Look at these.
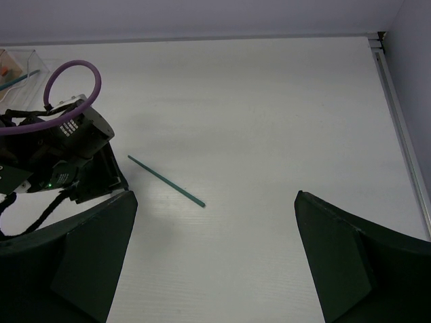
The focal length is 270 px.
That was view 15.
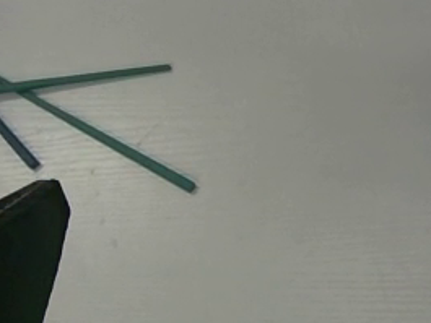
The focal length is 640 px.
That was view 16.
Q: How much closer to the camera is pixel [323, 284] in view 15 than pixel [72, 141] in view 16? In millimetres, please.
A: 334
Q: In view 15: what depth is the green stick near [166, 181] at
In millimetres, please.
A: 489
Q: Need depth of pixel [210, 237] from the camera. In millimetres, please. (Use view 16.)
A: 418
